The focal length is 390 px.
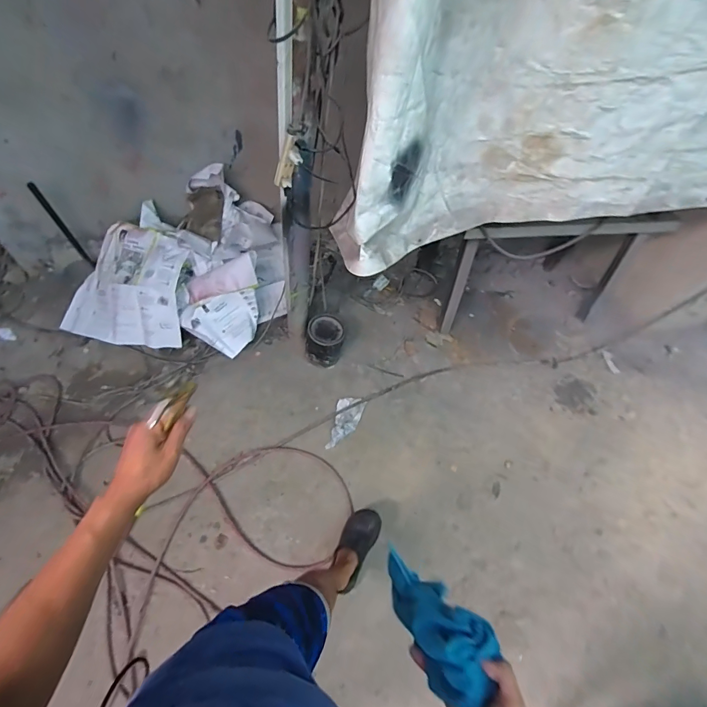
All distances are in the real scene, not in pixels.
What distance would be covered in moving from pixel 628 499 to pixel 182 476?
5.445 feet

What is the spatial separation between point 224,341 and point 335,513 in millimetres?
876

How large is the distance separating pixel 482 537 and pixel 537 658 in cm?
34.5

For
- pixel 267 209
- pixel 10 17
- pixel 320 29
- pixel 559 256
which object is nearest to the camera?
pixel 320 29

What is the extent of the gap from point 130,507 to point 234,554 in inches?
39.80

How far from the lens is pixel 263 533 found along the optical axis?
1.378 m

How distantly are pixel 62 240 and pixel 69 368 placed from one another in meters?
0.664

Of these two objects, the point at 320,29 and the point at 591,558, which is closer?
the point at 320,29

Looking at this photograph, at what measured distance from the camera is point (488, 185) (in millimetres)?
1162

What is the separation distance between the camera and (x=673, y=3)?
2.628 ft

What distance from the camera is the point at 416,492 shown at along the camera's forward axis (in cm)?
149.9

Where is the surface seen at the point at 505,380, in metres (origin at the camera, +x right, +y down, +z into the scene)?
(0.664, 0.115, 1.785)

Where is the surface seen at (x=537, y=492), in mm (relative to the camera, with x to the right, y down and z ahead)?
(668, 508, 1505)

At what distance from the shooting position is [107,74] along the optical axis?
53.53 inches

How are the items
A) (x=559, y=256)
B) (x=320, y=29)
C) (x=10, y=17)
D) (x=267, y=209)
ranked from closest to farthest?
(x=320, y=29)
(x=10, y=17)
(x=267, y=209)
(x=559, y=256)

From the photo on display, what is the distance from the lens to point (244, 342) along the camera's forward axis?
1.744 metres

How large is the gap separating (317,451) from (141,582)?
72.7 centimetres

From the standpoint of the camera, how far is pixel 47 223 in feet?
5.708

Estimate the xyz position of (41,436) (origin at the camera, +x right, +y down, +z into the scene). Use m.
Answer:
(-1.282, 0.340, 1.505)

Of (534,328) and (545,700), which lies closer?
(545,700)

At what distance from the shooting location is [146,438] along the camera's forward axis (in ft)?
1.590

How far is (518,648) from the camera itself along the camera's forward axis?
1.274 m

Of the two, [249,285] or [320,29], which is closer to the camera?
[320,29]
